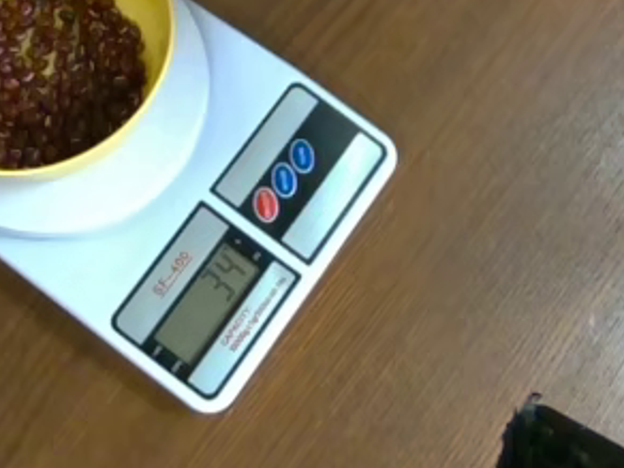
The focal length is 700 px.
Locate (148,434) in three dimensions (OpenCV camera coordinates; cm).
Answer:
(-7.2, 8.9, 30.4)

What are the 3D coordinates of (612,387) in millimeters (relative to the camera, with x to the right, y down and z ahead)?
(132, 68, 342)

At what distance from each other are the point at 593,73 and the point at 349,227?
15.8 cm

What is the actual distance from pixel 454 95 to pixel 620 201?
94 mm

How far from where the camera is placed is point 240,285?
30.8cm

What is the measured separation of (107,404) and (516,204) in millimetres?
215

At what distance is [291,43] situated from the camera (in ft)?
1.174

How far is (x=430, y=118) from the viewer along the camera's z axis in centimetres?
36.0

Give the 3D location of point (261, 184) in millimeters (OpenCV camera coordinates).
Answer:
(-24, -23, 317)

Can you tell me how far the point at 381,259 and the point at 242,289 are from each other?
71 mm

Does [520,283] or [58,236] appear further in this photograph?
[520,283]

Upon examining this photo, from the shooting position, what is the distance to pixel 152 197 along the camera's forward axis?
0.975 ft

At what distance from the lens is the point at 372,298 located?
33.4 centimetres

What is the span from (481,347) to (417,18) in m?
0.170

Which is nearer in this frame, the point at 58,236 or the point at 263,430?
the point at 58,236

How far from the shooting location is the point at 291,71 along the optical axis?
1.085 feet

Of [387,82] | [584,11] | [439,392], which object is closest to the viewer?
[439,392]

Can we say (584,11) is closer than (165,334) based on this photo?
No

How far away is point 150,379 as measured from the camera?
1.015 feet

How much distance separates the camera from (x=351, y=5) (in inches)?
14.50

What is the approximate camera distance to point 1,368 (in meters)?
0.299

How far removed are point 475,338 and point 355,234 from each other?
7.1 cm

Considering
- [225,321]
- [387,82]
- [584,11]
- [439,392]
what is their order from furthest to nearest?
[584,11] > [387,82] > [439,392] > [225,321]
